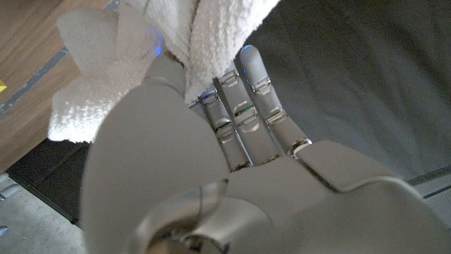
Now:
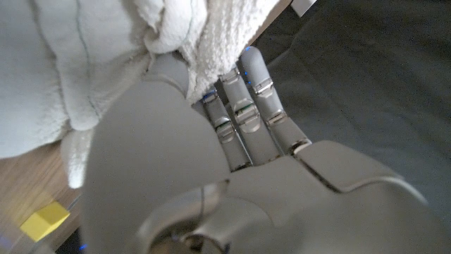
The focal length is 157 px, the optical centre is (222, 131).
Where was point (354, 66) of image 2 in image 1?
[327, 34]
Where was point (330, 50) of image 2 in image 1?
[310, 13]
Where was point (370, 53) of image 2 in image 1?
[342, 24]
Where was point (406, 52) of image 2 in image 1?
[371, 29]
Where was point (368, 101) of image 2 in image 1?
[331, 71]
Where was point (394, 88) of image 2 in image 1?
[354, 62]
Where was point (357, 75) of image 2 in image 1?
[327, 44]
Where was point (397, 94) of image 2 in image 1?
[355, 68]
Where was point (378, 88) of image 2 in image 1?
[341, 60]
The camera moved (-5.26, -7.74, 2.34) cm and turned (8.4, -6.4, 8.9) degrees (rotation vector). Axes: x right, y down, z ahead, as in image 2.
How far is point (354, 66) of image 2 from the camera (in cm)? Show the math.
In image 1: (327, 34)
Lens distortion: small, but non-square pixels can throw off triangulation
Depth ≈ 45.2 cm
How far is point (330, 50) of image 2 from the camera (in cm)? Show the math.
In image 1: (310, 13)
Lens distortion: small, but non-square pixels can throw off triangulation
Depth ≈ 46.9 cm
